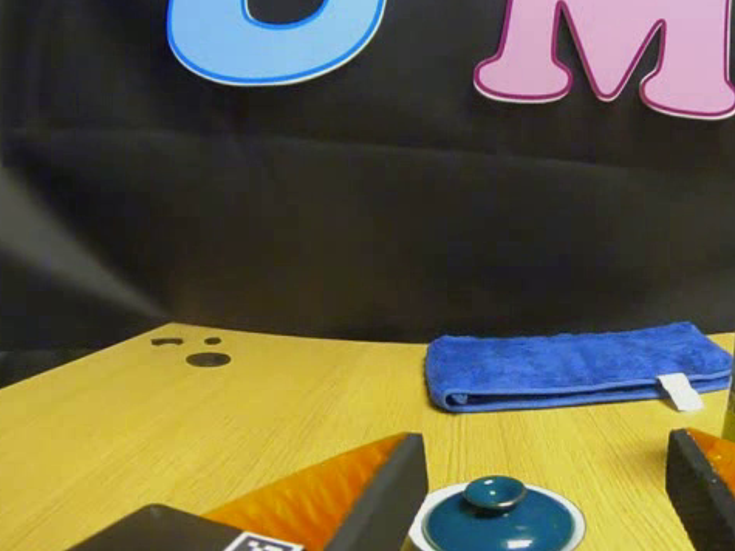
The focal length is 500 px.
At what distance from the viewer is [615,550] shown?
0.701 feet

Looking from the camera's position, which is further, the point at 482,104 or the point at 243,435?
the point at 482,104

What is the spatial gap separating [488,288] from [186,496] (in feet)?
1.58

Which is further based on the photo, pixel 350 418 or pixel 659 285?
pixel 659 285

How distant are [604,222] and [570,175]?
0.08 metres

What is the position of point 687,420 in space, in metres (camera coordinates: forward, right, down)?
(0.357, 0.263, 0.156)

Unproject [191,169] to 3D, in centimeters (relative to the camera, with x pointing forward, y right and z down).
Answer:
(64.2, -25.1, -14.7)

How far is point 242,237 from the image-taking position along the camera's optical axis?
67.1cm

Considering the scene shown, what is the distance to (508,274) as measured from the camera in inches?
24.83

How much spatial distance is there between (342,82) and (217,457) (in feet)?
1.59

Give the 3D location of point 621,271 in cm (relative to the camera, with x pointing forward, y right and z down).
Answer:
(60.7, 33.4, -0.1)

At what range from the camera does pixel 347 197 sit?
0.63 m

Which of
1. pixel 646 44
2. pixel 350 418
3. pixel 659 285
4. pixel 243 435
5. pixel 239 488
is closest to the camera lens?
pixel 239 488

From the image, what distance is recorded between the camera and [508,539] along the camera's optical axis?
0.19m

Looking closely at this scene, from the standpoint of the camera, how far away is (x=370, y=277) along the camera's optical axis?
66.3cm

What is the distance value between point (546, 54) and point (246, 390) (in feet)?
1.86

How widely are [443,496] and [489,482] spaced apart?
0.03 meters

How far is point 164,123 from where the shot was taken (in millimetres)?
619

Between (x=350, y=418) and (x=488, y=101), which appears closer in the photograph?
(x=350, y=418)

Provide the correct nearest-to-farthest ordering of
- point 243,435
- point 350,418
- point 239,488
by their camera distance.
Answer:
1. point 239,488
2. point 243,435
3. point 350,418

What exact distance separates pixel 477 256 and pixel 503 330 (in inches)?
4.78

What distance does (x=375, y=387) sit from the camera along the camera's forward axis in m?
0.52

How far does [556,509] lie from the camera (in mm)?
206
